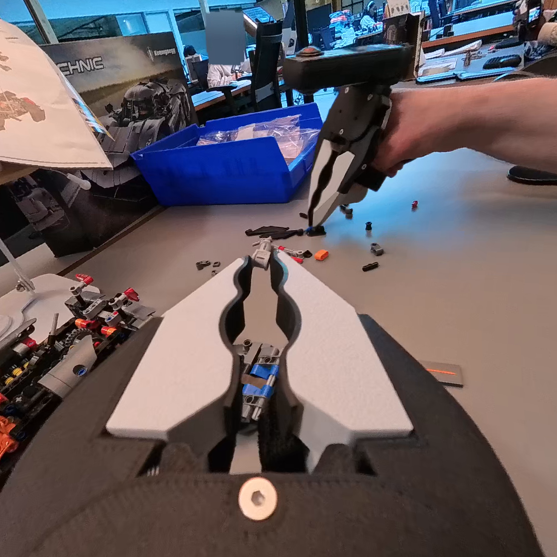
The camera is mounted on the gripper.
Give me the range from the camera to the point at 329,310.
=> 0.098 meters.
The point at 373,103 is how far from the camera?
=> 0.307 meters.
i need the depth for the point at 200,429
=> 0.065 meters.
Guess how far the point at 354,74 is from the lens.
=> 0.289 meters.
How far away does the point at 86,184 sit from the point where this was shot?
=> 0.323 meters.
